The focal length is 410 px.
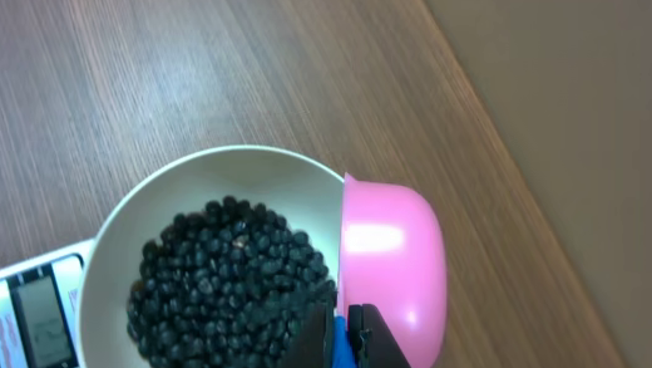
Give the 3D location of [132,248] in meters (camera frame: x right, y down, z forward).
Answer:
(-0.107, 0.035, 0.230)

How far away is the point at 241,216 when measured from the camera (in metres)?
0.276

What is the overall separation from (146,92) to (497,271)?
0.355 meters

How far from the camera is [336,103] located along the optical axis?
39.6 centimetres

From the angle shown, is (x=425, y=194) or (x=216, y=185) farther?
(x=425, y=194)

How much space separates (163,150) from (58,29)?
0.439ft

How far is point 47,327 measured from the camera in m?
0.252

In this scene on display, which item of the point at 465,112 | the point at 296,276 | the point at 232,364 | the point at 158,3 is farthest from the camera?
the point at 465,112

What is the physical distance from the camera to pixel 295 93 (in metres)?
0.386

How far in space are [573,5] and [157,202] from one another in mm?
372

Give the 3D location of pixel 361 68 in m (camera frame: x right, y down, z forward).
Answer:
(0.038, -0.121, 0.423)

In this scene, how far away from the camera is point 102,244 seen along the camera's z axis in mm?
201

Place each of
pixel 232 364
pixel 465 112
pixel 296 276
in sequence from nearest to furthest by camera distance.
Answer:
1. pixel 232 364
2. pixel 296 276
3. pixel 465 112

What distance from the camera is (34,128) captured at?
30.5cm

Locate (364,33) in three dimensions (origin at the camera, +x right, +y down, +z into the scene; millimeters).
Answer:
(42, -165, 440)

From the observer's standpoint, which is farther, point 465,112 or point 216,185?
point 465,112

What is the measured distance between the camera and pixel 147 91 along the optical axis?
341mm

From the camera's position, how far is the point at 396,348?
0.071 meters

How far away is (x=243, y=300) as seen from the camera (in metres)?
0.257

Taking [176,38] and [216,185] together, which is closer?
[216,185]

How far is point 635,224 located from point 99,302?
419mm

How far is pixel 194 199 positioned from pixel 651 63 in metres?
0.358

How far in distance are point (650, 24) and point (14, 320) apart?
1.587 ft
